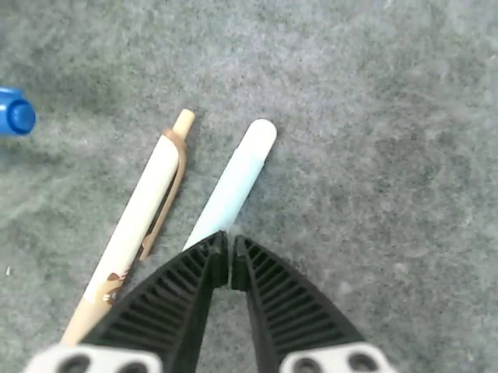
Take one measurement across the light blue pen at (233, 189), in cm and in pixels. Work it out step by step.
Actual size ≈ 1.2 cm
Edge pixels: (218, 181), (247, 196)
Size in pixels = √((247 − 218)² + (196 − 181)²) = 33 px
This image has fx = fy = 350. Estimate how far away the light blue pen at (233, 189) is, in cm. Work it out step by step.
Depth = focal length × actual size / size in pixels = 350 × 1.2 / 33 = 12.7 cm
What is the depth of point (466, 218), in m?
0.14
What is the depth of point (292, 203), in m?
0.14
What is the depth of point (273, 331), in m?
0.08
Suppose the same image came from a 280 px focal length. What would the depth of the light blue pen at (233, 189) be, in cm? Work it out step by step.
Depth = focal length × actual size / size in pixels = 280 × 1.2 / 33 = 10.2 cm
